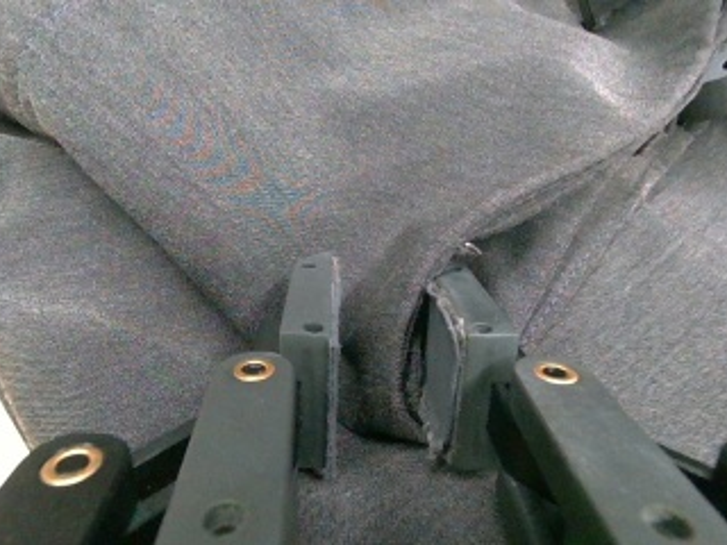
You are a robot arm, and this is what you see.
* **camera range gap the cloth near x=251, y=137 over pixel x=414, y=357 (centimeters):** 3.4
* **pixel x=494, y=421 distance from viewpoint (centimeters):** 7.7
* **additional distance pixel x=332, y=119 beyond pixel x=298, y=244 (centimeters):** 3.2
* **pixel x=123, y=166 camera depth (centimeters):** 11.3
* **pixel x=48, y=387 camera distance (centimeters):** 8.4
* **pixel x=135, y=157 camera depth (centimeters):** 11.4
